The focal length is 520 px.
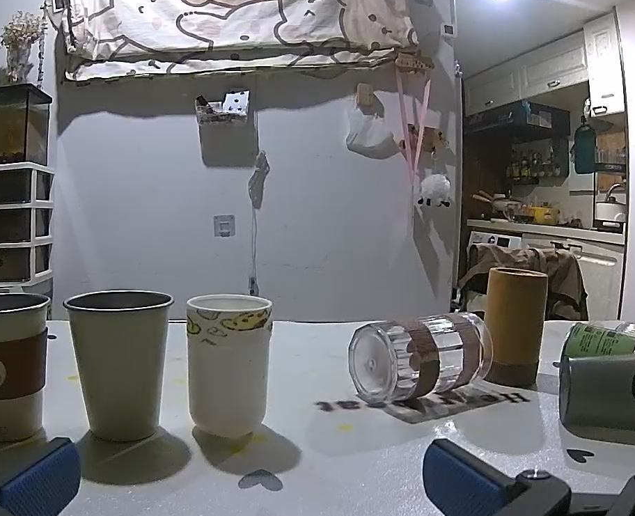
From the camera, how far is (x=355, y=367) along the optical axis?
0.50 meters

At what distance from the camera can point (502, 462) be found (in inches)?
14.22

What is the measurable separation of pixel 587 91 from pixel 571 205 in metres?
0.84

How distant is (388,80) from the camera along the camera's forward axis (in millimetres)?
1437

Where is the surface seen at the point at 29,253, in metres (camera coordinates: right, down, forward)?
(-0.671, -0.026, 1.093)

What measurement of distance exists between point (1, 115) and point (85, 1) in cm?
42.2

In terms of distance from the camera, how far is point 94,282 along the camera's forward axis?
4.382 ft

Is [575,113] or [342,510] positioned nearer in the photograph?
[342,510]

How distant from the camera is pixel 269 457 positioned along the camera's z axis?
35.9 cm

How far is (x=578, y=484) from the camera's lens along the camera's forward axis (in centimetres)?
31.9

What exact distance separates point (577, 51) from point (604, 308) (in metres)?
1.36

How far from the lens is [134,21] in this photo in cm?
126.2

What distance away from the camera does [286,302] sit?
1.45m

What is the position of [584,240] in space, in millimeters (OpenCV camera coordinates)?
(1378, -124, 2435)

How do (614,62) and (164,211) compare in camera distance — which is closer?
(164,211)

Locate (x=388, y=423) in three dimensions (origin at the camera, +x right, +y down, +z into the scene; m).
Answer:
(0.064, 0.141, 0.434)

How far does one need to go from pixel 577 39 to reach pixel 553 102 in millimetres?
609

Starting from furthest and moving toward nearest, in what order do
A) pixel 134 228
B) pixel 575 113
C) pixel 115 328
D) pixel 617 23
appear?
pixel 575 113, pixel 617 23, pixel 134 228, pixel 115 328

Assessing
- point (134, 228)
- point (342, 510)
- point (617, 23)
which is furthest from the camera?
point (617, 23)

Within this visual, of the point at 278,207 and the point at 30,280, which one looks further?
the point at 278,207

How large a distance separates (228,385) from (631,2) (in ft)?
8.28

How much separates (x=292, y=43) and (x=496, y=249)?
835 millimetres

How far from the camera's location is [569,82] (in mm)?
2527
